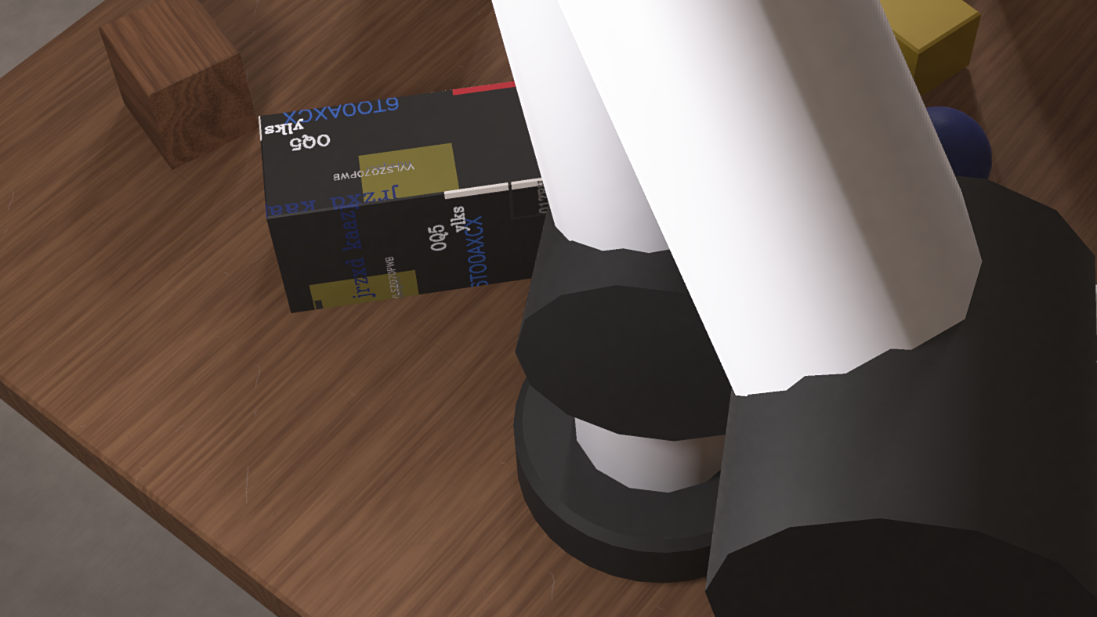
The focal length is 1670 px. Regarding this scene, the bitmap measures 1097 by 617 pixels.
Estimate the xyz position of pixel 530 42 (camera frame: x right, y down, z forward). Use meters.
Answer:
(-0.005, -0.081, 0.506)

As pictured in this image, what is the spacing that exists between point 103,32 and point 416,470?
28.3cm

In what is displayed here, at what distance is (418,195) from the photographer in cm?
74.9

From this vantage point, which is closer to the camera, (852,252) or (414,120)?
(852,252)

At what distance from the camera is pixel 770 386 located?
41.6 centimetres

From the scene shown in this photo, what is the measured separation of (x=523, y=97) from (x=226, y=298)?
309 millimetres

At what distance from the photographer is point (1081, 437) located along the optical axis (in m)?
0.41

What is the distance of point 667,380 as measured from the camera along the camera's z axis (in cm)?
60.2

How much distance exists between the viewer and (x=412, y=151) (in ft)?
2.51

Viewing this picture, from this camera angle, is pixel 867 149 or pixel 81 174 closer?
pixel 867 149

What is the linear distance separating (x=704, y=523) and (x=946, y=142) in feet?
0.76

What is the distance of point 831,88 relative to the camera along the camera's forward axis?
395mm

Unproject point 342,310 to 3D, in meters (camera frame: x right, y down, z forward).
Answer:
(-0.099, 0.001, 0.802)

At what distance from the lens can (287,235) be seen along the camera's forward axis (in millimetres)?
755

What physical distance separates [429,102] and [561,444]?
0.18m

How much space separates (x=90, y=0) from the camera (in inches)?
79.72

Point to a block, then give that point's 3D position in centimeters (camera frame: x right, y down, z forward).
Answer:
(180, 78), at (-18.1, -11.3, 81.9)

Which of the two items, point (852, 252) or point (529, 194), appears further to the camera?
point (529, 194)
